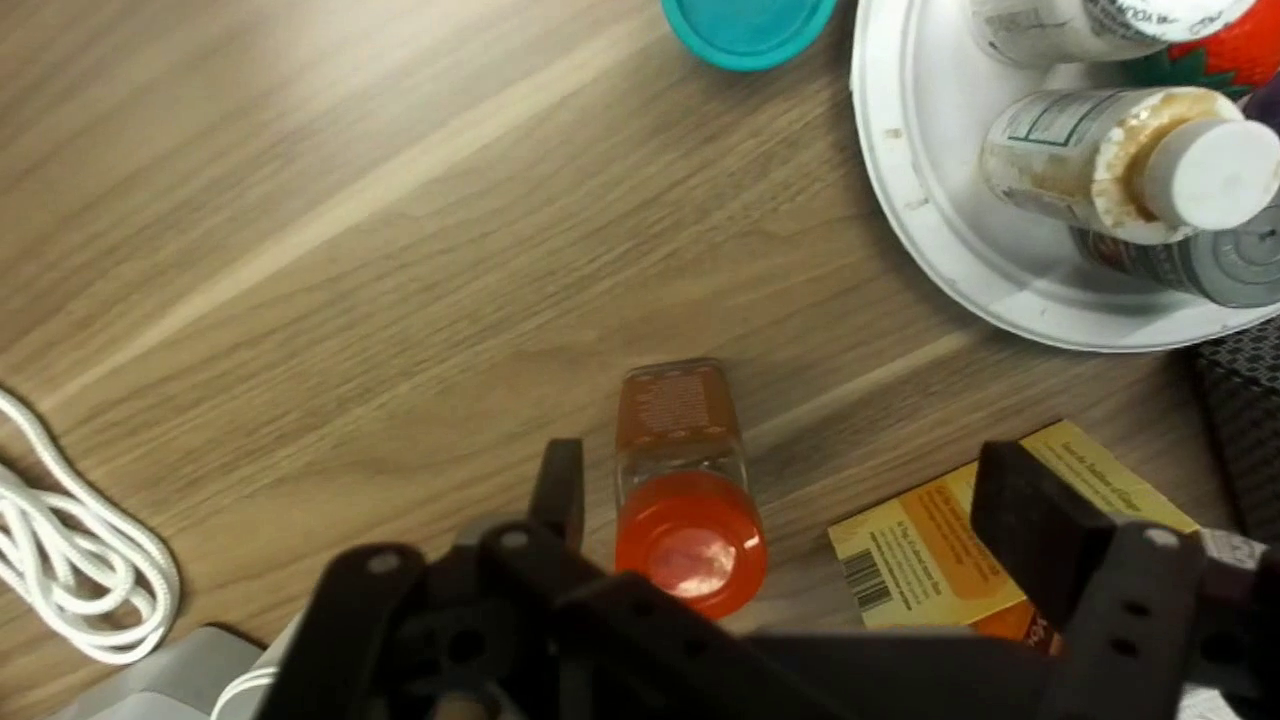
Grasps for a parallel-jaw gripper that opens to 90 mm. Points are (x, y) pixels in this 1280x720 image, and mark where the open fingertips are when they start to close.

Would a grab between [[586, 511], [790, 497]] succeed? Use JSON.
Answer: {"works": true}

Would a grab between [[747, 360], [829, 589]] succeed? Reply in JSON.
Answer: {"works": false, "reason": "slips"}

